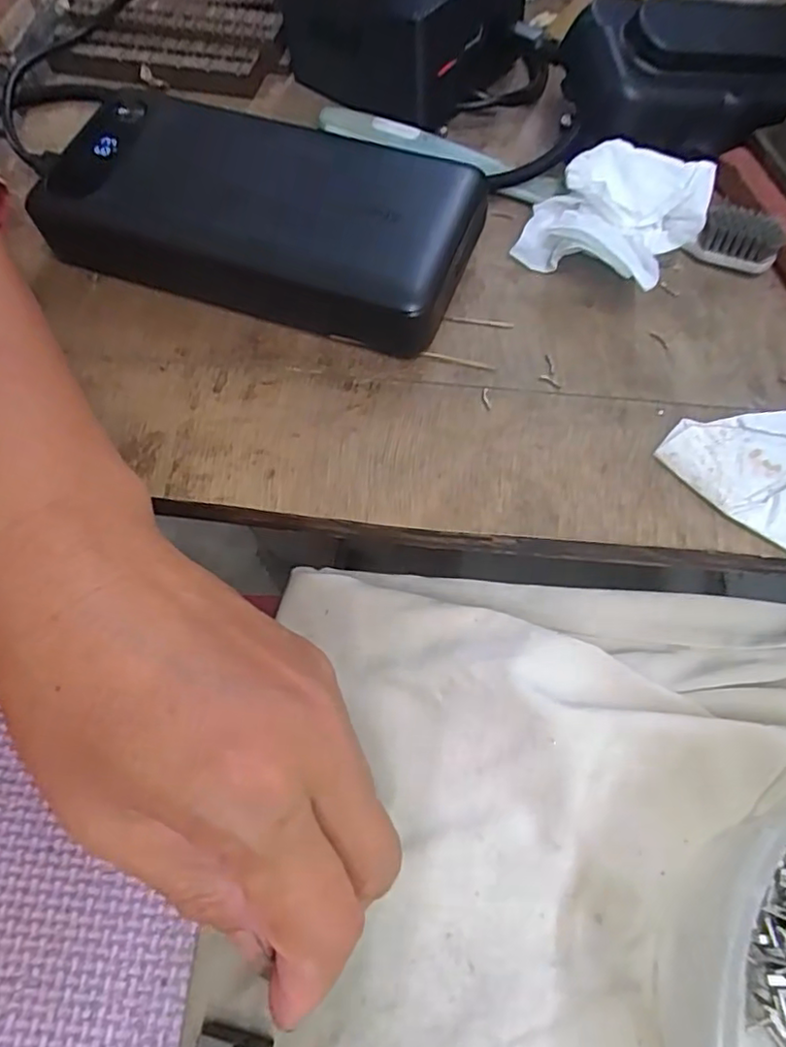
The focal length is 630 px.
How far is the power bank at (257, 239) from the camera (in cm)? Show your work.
Endpoints: (57, 155), (465, 271)
Real size ≈ 15.8 cm
Size in pixels = √((465 - 57)² + (271 - 155)²) = 424 px
Distance = focal length × real size / size in pixels = 630 × 15.8 / 424 = 23.5 cm
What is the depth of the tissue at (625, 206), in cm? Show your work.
Endpoints: (537, 205), (694, 241)
Real size ≈ 5.7 cm
Size in pixels = √((694 - 537)² + (241 - 205)²) = 161 px
Distance = focal length × real size / size in pixels = 630 × 5.7 / 161 = 22.3 cm
